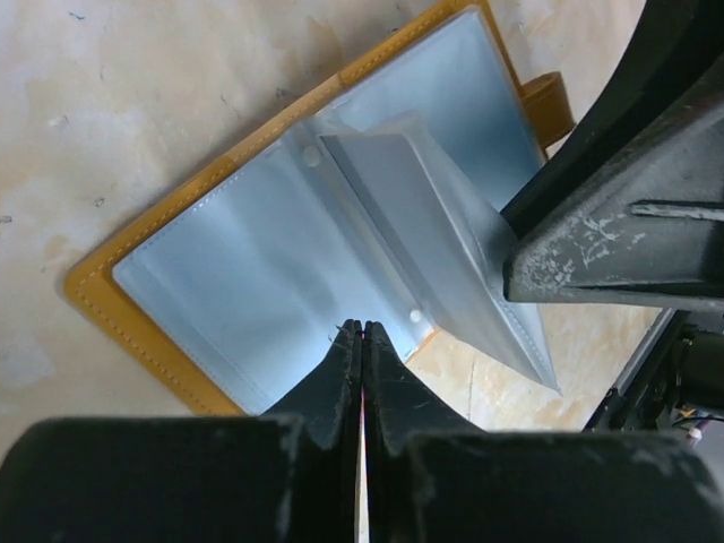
Relative to the camera, is the spot at pixel (0, 312) nearer than the spot at pixel (388, 251)? Write 1 for yes and 0 for no. 1
What is the true 3D distance from the spot at pixel (0, 312) to the spot at pixel (205, 483)? Round it. roughly 12cm
Compare the depth of the spot at pixel (358, 250) and the spot at pixel (205, 483). Which is farther? the spot at pixel (358, 250)
How far is the spot at pixel (388, 251) to the spot at pixel (722, 201)? Round it. roughly 10cm
I need the actual distance from the spot at pixel (113, 408) to the spot at pixel (675, 190), not the on-screen one. Round it. roughly 16cm
quick q: the spot at pixel (722, 201) farther from cam than the spot at pixel (113, 408)? Write 1 for yes and 0 for no. 0
